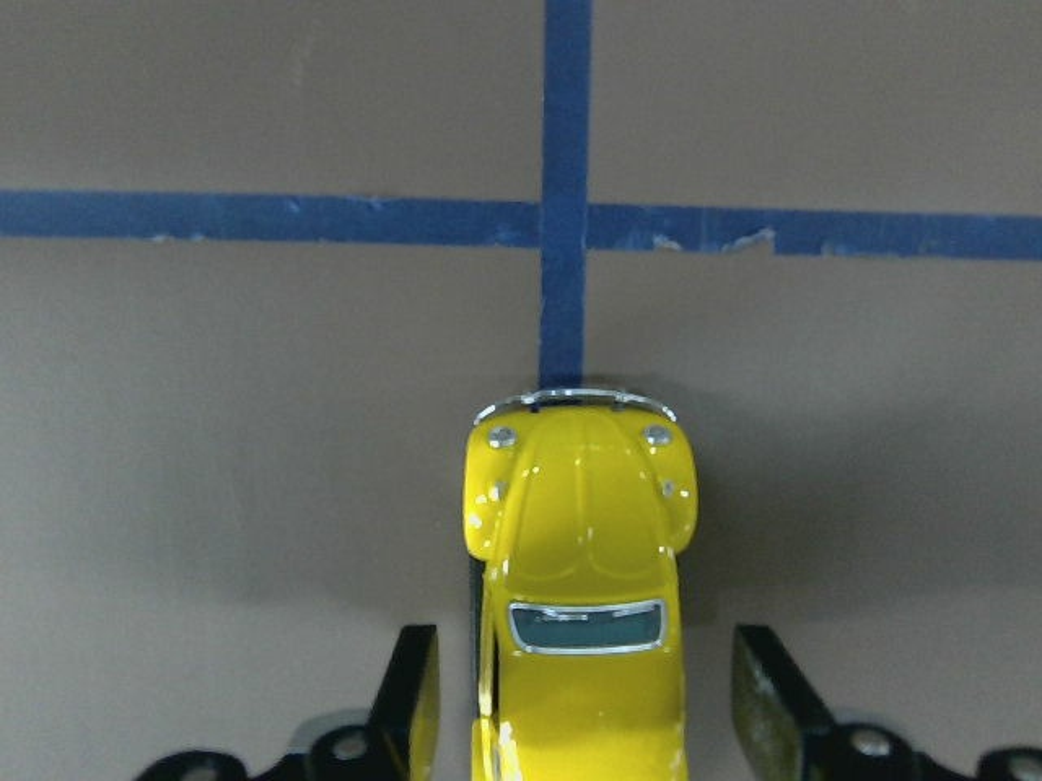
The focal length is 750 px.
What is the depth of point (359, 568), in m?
0.17
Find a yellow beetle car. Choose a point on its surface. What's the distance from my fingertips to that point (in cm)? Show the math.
Where the fingertips would meet: at (584, 664), depth ≈ 16.0 cm
Yellow beetle car: at (580, 495), depth ≈ 14.6 cm
Ahead = object depth - fingertip depth = 14.6 - 16.0 = -1.4 cm
Right of the fingertips ≈ -0.2 cm
Down from the fingertips ≈ -3.8 cm
Total distance = √(ahead² + right² + down²) = √((-1.4)² + (-0.2)² + (-3.8)²) = 4.1 cm
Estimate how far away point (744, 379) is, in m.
0.17
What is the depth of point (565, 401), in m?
0.17
